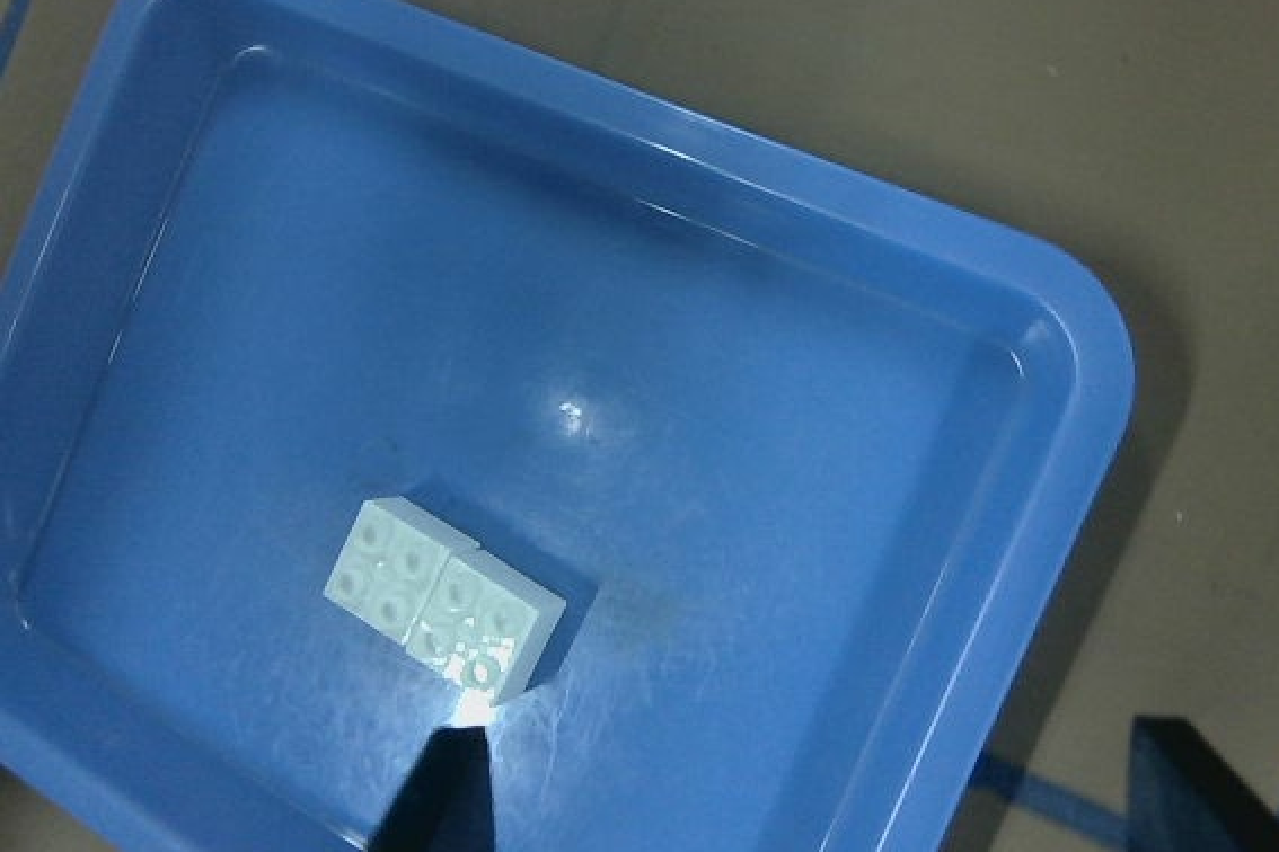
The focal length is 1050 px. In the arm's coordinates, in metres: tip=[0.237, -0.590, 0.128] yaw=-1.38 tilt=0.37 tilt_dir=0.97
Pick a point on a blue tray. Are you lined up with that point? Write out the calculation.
Blue tray: pixel (779, 409)
Going straight down, the gripper lands at: (901, 644)
Gap right in the image ≈ -0.031 m
Gap up in the image ≈ 0.065 m
Image right, in the arm's axes = (cos(yaw), sin(yaw)) = (cos(-1.38), sin(-1.38)) = (0.190, -0.982)
Image up, in the arm's axes = (-sin(yaw), cos(yaw)) = (0.982, 0.190)
Move = gap right × image right + gap up × image up = -0.031 × (0.190, -0.982) + 0.065 × (0.982, 0.190) = (0.058, 0.043) m
New position = tip + move = (0.237, -0.590) + (0.058, 0.043) = (0.295, -0.547) m
Length of the move = √(0.058² + 0.043²) = 0.072 m
Lined up (within 0.02 m)? 0.072 ≥ 0.02, so no
